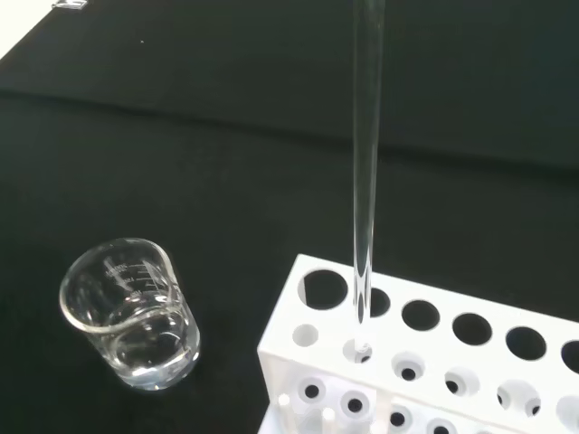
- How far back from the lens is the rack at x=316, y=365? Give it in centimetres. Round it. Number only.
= 31
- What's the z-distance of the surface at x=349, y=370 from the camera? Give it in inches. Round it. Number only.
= 12
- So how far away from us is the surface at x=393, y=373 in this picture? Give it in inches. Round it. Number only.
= 12
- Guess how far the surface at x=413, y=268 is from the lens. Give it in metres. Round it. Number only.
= 0.45
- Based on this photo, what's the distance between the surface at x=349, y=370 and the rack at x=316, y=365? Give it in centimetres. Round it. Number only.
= 2
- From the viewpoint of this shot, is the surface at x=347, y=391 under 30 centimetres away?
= No
